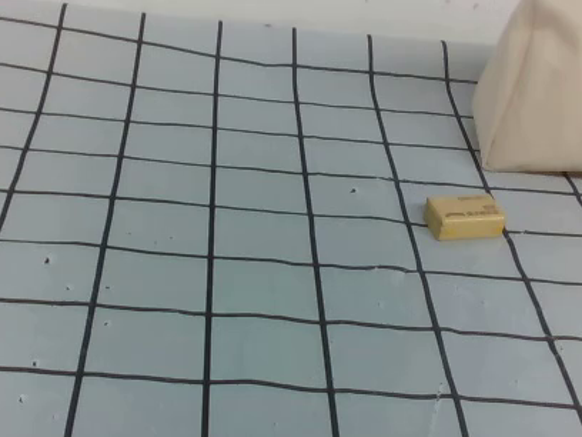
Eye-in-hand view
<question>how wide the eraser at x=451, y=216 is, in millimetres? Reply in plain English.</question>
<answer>The real width of the eraser at x=451, y=216 is roughly 21 mm.</answer>
